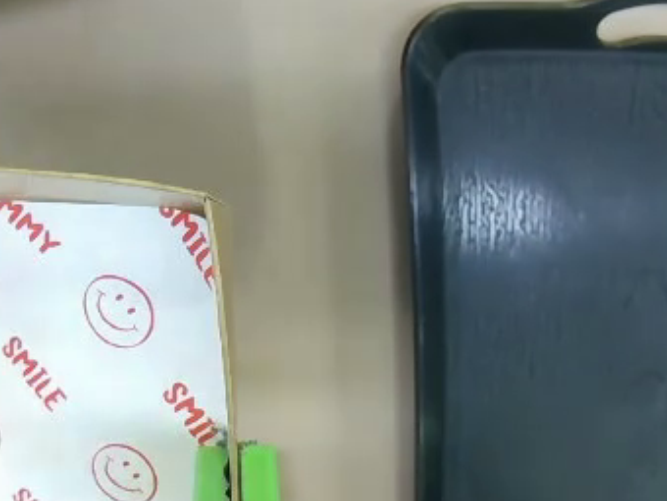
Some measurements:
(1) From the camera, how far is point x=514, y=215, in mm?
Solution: Estimated at 348 millimeters.
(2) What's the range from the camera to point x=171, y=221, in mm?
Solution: Point x=171, y=221 sits about 147 millimeters away.
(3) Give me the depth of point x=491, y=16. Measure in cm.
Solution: About 31.5 centimeters.
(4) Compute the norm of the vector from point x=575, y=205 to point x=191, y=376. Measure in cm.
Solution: It comes to 25.4 centimeters.
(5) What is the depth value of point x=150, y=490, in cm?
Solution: 15.8 centimeters or so.
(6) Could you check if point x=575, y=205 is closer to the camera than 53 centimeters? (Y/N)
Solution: Y
